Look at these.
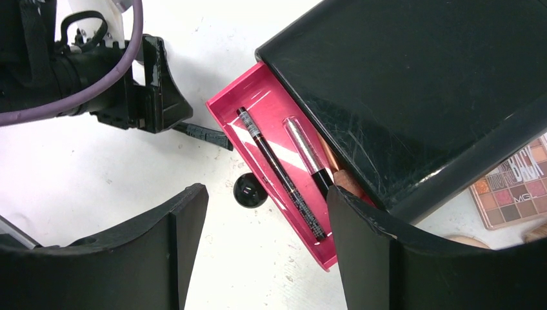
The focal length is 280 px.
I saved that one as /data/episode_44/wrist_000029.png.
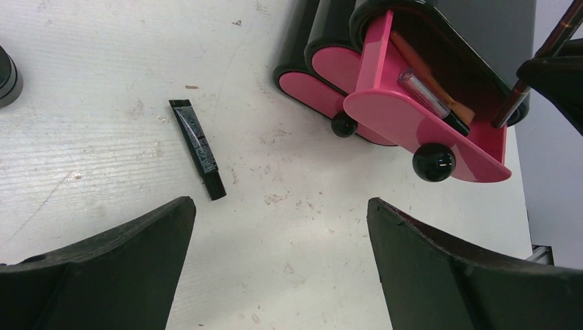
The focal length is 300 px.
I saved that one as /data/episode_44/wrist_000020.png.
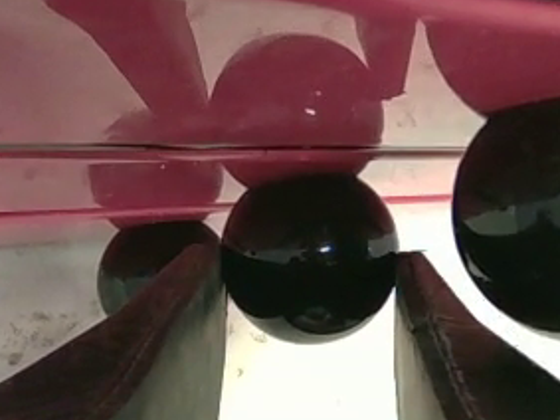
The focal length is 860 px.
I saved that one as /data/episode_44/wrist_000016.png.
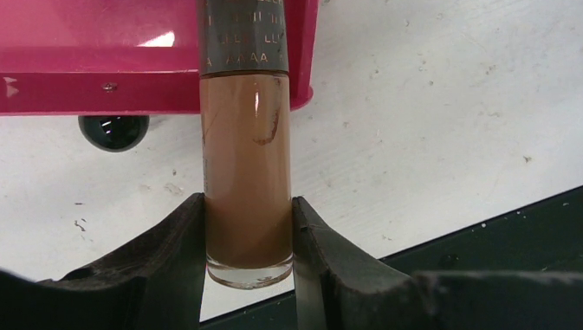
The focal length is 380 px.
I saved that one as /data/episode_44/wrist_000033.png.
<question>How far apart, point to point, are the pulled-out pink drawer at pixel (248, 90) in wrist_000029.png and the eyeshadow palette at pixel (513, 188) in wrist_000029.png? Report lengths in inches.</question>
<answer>13.5 inches</answer>
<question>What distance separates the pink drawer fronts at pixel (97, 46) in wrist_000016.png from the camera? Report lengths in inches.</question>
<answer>2.5 inches</answer>
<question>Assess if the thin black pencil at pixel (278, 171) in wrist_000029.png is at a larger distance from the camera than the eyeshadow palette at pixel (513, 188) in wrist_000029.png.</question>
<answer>Nope</answer>
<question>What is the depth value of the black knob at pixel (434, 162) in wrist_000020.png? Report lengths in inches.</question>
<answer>8.6 inches</answer>
